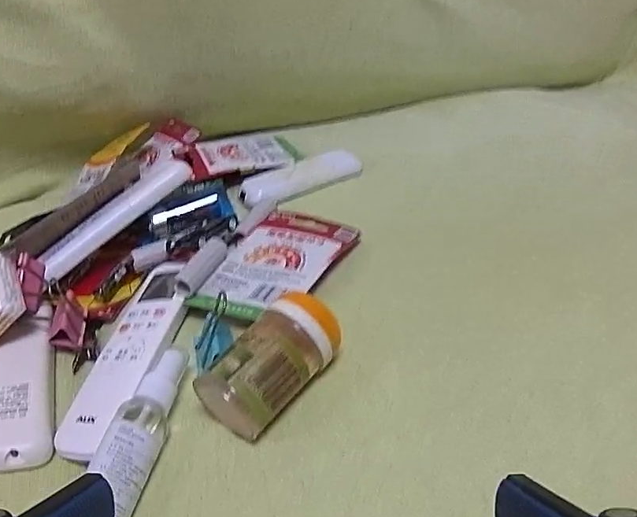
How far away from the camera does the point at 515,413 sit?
0.282 metres

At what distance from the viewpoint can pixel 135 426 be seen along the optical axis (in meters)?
0.282

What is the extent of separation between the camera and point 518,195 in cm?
46.0

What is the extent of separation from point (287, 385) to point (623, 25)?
2.388ft

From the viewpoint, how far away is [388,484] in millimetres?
259

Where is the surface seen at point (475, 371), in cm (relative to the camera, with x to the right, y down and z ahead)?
(8.6, 6.0, 30.8)

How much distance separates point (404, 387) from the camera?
0.999ft

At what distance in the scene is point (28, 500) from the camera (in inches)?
10.65

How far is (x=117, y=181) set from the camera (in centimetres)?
44.5

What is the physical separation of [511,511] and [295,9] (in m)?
0.561

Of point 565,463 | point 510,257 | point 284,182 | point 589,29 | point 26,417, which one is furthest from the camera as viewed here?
point 589,29

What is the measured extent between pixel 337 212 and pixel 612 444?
0.889 ft

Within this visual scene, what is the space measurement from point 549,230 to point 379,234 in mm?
128

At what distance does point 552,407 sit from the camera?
282 millimetres

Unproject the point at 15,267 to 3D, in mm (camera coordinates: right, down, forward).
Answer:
(-216, 0, 381)

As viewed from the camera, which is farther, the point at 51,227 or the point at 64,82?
the point at 64,82

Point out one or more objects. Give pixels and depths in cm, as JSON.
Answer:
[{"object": "spray bottle", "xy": [141, 435], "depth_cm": 28.0}]

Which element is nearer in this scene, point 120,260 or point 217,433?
point 217,433
